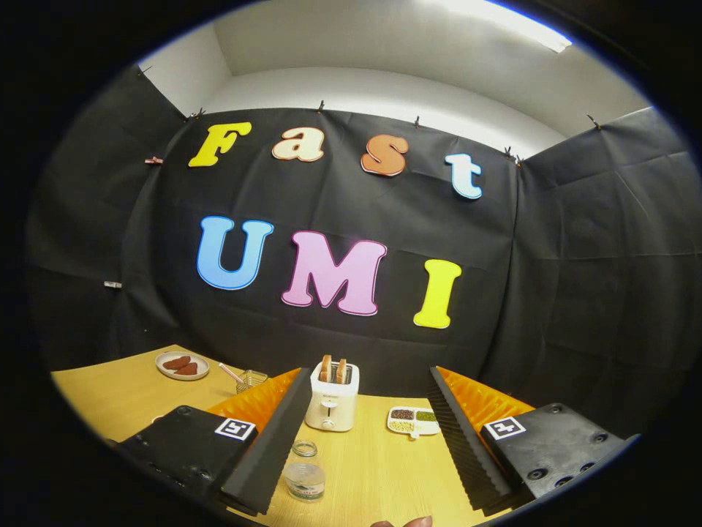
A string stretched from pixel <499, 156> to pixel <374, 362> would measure 51 in.
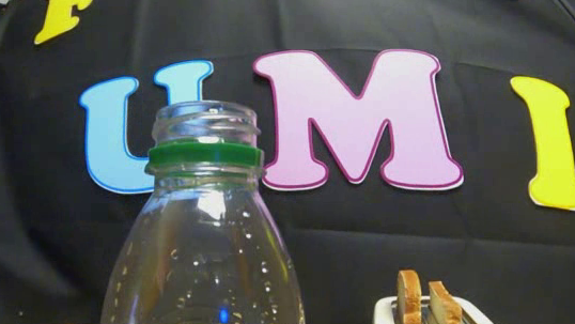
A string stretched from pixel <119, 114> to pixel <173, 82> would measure 6 in.
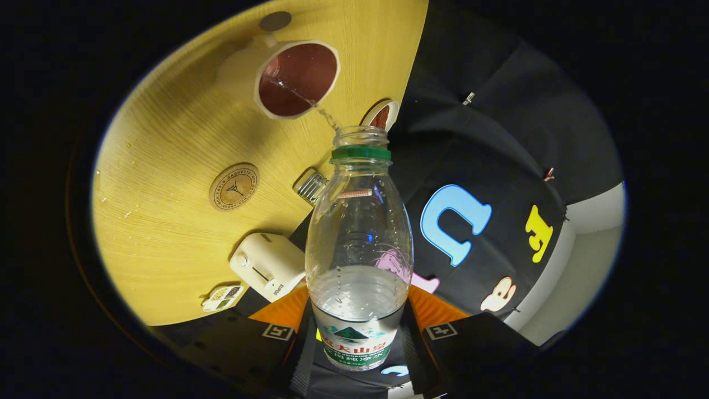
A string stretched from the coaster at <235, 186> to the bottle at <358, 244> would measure 10 in.
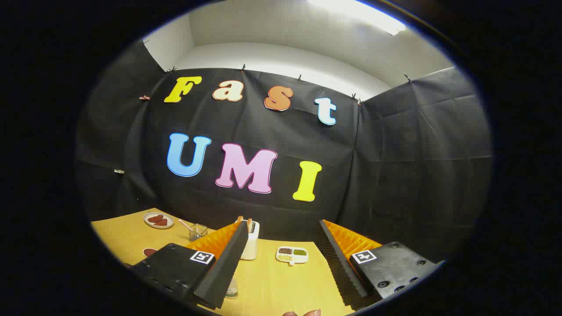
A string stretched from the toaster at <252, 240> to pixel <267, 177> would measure 18 in.
